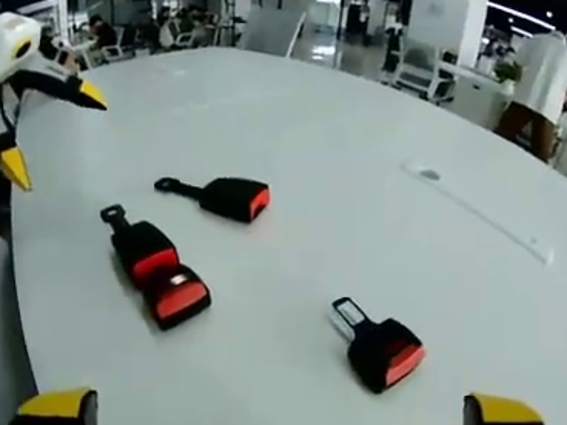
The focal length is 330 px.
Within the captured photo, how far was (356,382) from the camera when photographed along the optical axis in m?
0.220

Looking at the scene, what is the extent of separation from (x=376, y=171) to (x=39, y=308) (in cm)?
49.7

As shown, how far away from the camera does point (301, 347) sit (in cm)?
24.4

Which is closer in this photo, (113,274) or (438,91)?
(113,274)

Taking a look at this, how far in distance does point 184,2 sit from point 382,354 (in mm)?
6548

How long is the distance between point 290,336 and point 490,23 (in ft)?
19.913

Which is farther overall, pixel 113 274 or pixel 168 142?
pixel 168 142

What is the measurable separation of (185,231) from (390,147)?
1.451 feet

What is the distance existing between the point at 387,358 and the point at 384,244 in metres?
0.169

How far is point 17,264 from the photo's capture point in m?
0.282

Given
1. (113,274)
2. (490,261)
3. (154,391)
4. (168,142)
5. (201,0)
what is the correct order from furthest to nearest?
(201,0)
(168,142)
(490,261)
(113,274)
(154,391)

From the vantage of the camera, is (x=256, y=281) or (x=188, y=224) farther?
(x=188, y=224)

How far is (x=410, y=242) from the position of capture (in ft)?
1.211

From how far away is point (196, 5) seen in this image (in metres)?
5.105

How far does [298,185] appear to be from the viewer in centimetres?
44.9

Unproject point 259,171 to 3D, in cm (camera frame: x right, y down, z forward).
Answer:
(-3.4, -6.0, 47.2)

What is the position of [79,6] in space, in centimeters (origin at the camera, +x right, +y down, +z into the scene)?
(-354.8, -392.0, 417.6)

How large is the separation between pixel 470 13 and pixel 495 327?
526.5cm

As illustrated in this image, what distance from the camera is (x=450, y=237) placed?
1.267 ft

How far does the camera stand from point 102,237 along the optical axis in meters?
0.331

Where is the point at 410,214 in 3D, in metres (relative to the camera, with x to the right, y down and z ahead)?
(0.171, 0.000, 0.417)

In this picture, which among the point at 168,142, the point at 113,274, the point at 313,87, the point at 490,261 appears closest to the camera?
the point at 113,274

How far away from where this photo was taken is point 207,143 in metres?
0.545
